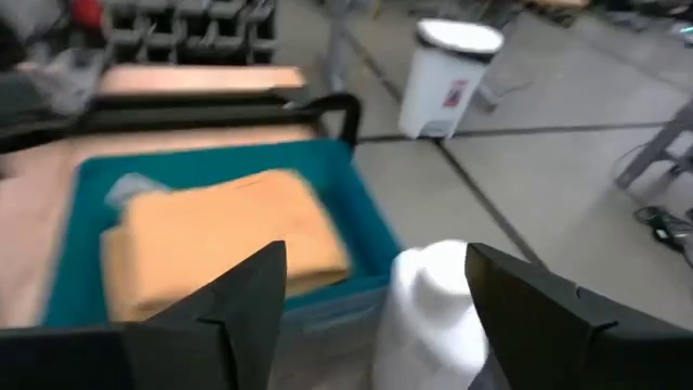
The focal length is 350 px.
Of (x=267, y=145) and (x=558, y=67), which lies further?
(x=558, y=67)

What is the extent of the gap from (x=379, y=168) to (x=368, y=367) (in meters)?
1.608

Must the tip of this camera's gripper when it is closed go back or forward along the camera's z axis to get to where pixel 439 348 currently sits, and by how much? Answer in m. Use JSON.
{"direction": "forward", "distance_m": 0.067}

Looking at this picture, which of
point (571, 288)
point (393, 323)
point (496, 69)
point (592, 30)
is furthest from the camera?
point (592, 30)

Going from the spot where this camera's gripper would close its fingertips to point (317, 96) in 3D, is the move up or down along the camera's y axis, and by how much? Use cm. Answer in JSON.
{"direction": "up", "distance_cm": 16.4}

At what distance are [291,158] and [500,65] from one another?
346.7 centimetres

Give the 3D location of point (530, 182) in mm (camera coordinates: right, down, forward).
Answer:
(1025, -88, 1969)

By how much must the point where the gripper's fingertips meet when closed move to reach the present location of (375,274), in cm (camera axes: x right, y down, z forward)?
(1.4, 5.2, 21.6)

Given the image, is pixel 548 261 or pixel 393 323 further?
pixel 548 261

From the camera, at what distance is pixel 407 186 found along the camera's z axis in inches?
70.01

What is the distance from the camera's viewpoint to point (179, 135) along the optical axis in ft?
1.499

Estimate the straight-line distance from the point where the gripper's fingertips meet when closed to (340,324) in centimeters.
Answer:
16.0

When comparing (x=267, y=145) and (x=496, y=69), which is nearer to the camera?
(x=267, y=145)

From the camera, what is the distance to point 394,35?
11.612 feet

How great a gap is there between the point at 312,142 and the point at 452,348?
0.258 m

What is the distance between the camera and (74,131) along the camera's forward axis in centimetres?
41.7

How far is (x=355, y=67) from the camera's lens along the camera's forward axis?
2764 millimetres

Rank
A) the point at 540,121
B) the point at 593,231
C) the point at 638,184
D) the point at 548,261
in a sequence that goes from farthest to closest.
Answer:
the point at 540,121, the point at 638,184, the point at 593,231, the point at 548,261

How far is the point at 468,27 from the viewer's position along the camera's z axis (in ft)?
6.281

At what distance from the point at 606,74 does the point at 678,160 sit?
80.89 inches

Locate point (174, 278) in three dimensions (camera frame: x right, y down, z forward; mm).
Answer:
(-131, 61, 263)

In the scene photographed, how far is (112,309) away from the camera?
0.275 metres

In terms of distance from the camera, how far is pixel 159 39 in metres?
1.772

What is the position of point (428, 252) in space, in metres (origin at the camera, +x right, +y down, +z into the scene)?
(0.042, 0.029, 0.185)

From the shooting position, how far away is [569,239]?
1670 mm

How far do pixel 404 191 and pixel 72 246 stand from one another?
1560 millimetres

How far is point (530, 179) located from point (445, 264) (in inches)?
81.79
